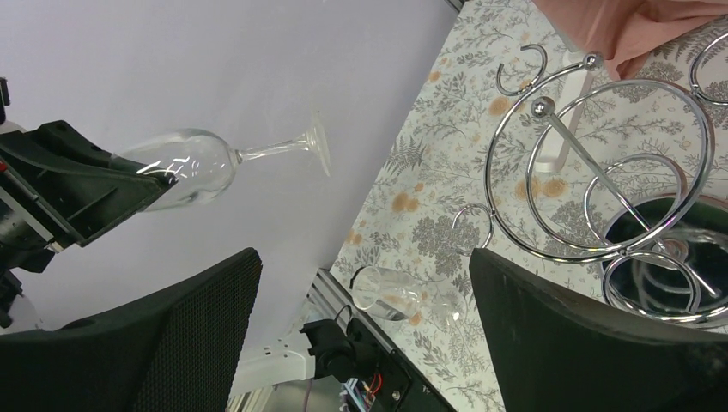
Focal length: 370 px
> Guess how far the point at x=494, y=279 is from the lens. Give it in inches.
I'd estimate 4.9 inches.
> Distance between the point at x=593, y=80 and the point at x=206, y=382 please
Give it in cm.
Looks like 62.1 centimetres.
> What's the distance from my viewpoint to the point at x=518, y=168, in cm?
The camera is 58.8 centimetres from the point at x=518, y=168.
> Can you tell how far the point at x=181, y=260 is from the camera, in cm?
76.2 centimetres.
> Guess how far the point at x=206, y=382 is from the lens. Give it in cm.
Close to 10.0 centimetres.
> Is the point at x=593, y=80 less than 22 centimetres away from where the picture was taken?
no
